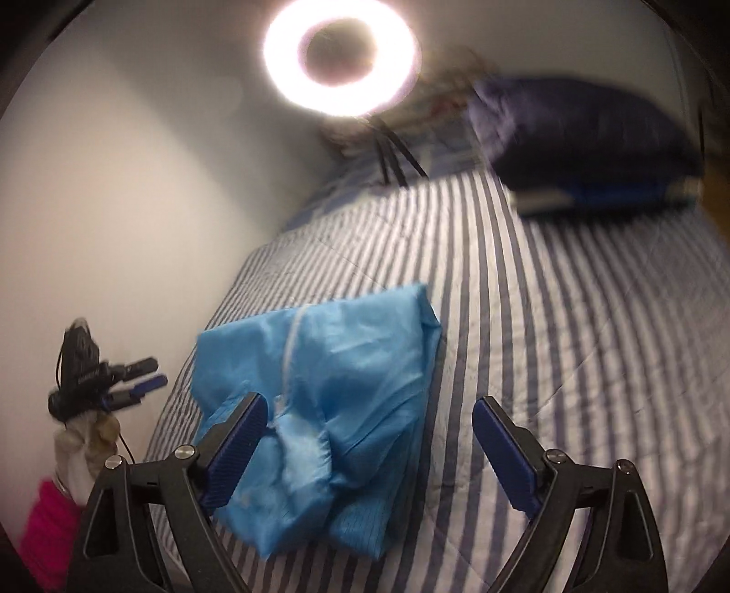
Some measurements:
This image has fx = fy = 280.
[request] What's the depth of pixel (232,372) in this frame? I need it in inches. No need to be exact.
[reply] 12 inches
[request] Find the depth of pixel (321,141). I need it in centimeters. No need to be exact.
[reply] 108 centimeters
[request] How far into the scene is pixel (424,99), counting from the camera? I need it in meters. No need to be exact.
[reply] 0.79 meters
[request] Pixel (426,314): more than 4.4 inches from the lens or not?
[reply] yes
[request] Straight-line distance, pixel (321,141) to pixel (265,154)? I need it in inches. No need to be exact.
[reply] 13 inches
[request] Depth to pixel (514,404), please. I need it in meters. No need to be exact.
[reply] 0.19 meters
